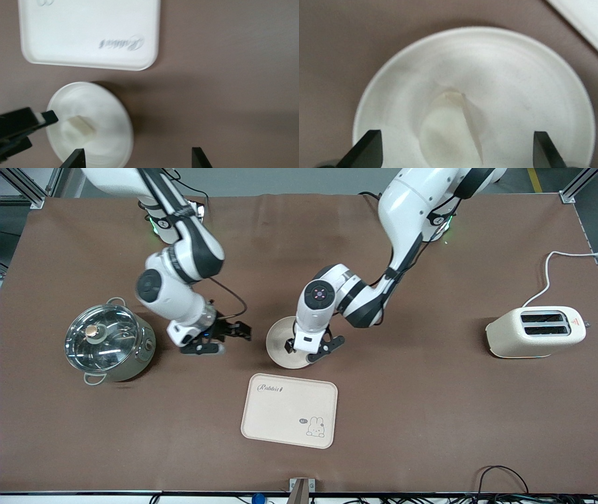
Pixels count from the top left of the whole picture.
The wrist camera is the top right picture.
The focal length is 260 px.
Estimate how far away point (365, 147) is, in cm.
12.8
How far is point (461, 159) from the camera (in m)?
0.20
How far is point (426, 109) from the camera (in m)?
0.23
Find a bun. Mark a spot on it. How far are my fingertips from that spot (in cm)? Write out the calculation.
Where the fingertips would meet: at (457, 146), depth ≈ 16.4 cm
Bun: at (452, 136), depth ≈ 20.4 cm
Forward = object depth - fingertip depth = 20.4 - 16.4 = 4.0 cm
Right of the fingertips ≈ -0.7 cm
Down from the fingertips ≈ 0.7 cm
Distance = √(forward² + right² + down²) = √(4.0² + (-0.7)² + 0.7²) = 4.1 cm
